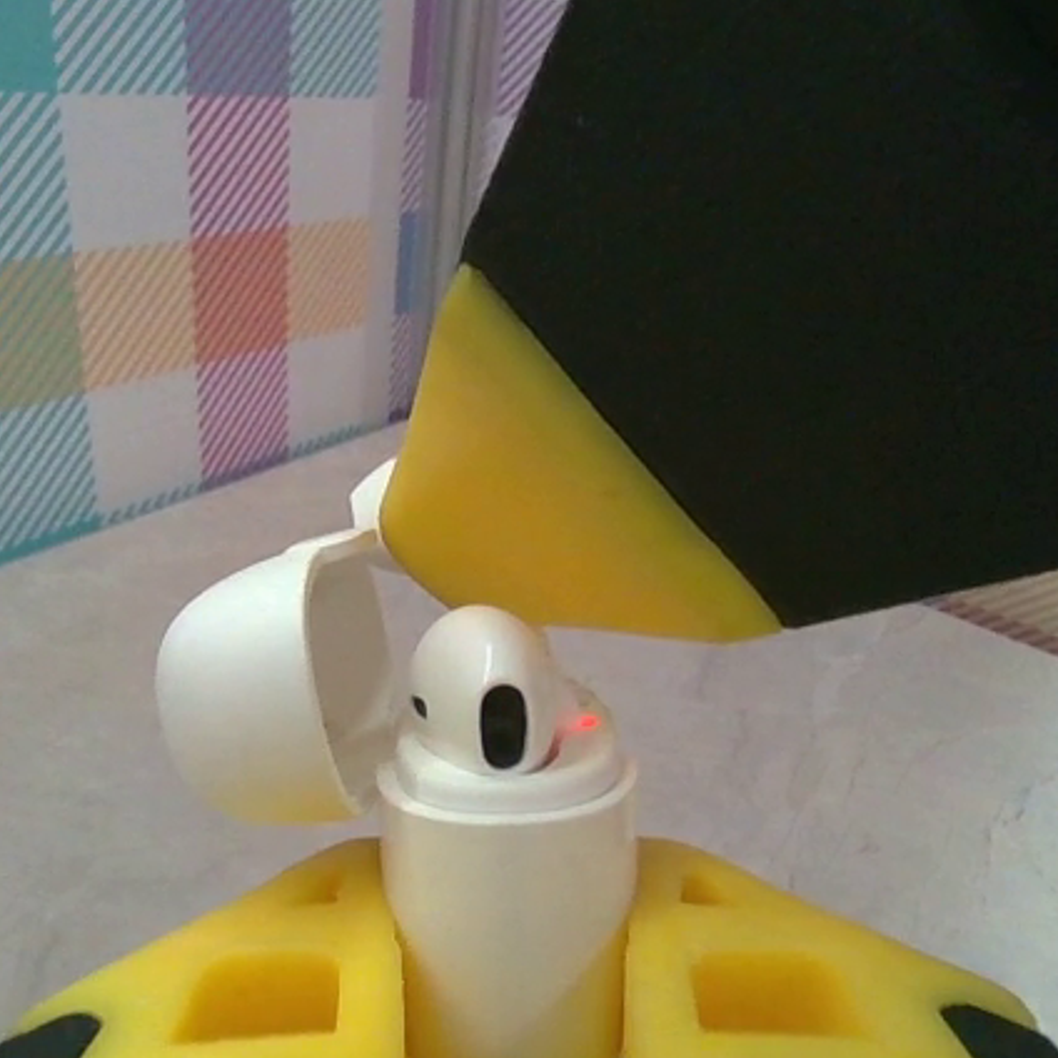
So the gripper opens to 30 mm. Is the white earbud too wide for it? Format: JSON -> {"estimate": false}
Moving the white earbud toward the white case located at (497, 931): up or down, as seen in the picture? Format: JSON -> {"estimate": "down"}
